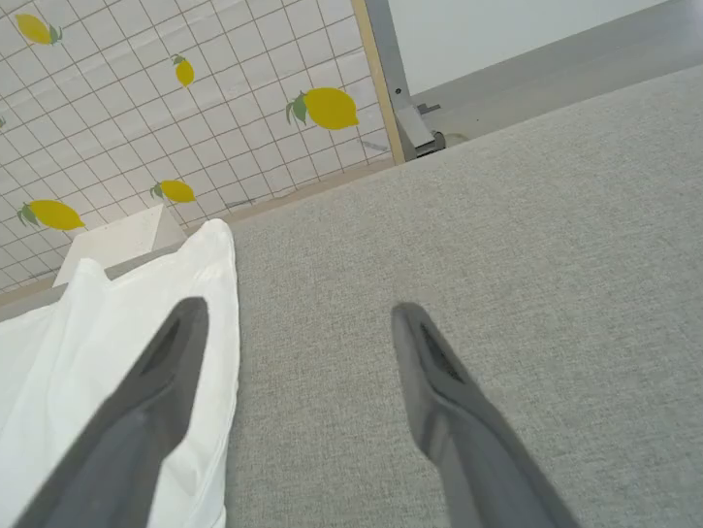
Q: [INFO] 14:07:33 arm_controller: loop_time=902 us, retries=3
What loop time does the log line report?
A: 902 us
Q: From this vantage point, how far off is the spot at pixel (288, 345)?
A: Seen from the camera, the spot at pixel (288, 345) lies at a depth of 11.0 inches.
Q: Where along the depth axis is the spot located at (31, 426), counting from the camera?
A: The spot located at (31, 426) appears at a camera distance of 11.0 inches.
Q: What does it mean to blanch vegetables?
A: Boil briefly, then cool in ice water
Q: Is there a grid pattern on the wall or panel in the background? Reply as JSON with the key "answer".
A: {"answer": "yes"}
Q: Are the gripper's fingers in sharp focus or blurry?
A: The gripper's fingers look blurry.
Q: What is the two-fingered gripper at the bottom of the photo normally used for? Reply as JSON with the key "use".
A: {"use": "grasping and holding objects"}
